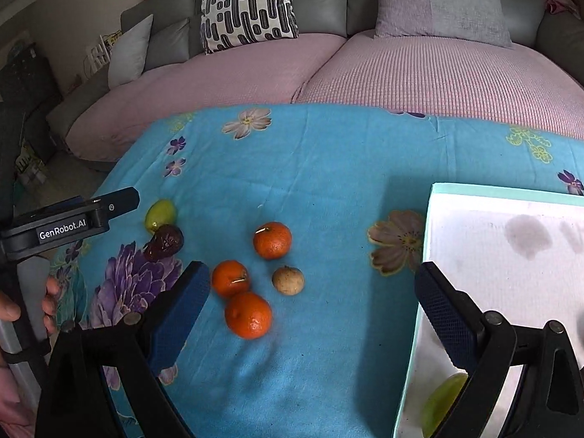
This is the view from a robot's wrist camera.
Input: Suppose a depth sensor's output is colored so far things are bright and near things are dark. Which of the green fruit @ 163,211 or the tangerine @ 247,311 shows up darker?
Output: The tangerine.
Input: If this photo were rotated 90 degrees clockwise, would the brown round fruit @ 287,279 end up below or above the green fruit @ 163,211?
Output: Below.
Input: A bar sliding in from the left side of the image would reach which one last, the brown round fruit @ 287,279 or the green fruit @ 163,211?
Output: The brown round fruit.
